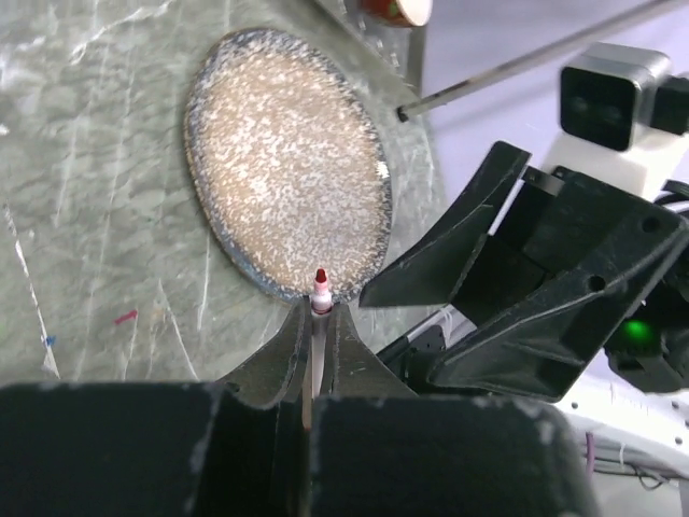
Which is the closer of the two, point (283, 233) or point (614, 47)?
Point (614, 47)
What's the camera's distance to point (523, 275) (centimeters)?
22.6 centimetres
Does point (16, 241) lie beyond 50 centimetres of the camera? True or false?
False
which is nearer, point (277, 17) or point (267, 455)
Point (267, 455)
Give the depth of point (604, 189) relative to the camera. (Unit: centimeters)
20.1 centimetres
